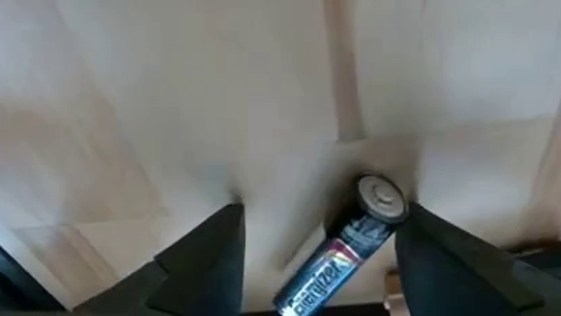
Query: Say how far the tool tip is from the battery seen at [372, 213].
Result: About 1.8 cm.
